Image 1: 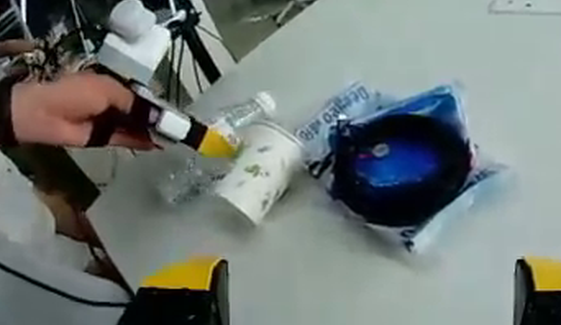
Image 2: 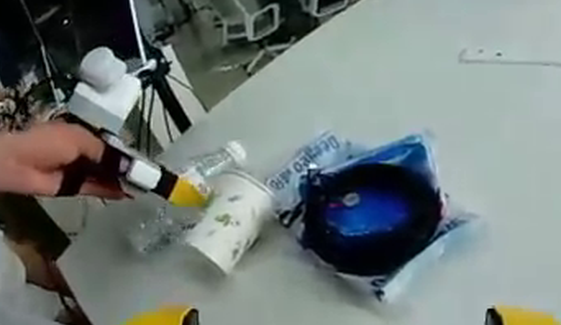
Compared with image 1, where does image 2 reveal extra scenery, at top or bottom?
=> top
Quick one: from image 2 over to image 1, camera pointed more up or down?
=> down
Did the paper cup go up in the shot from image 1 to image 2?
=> no
